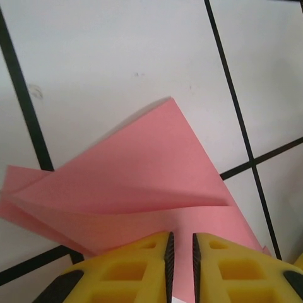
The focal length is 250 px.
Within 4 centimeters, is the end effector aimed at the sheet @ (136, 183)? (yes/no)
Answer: Yes.
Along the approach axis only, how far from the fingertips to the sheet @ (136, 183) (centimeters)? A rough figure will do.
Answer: 2 centimeters.
